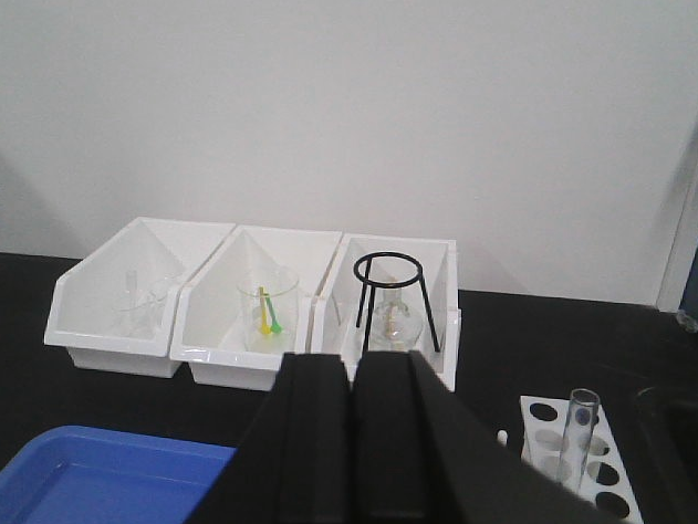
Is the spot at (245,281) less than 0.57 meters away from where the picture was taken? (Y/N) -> N
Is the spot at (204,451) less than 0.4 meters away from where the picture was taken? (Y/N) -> N
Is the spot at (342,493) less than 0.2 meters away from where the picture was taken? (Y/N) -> Y
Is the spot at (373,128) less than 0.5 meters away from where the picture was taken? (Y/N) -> N
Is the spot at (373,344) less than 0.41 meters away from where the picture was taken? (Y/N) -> N
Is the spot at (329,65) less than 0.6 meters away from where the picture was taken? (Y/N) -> N
